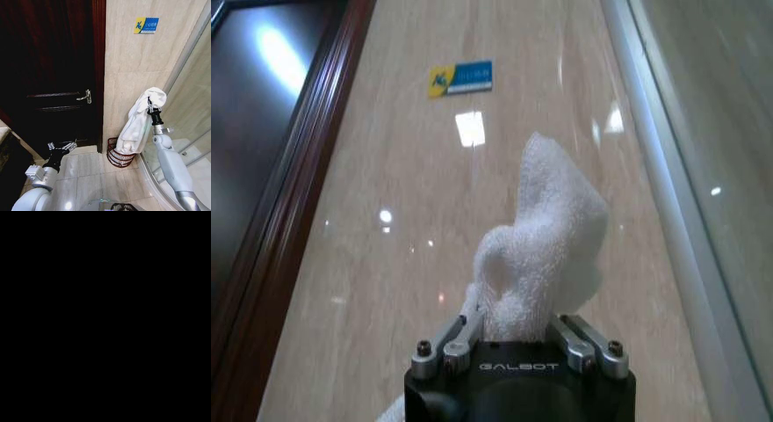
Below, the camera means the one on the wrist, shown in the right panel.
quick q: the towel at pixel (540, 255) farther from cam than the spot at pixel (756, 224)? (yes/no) No
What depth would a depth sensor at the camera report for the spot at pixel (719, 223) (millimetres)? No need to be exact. 332 mm
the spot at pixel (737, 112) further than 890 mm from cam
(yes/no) No
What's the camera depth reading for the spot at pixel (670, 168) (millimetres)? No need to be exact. 366 mm
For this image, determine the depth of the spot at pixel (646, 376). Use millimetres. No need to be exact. 301 mm
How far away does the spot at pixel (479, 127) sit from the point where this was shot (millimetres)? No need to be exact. 478 mm
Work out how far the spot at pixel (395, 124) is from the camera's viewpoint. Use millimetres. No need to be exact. 505 mm
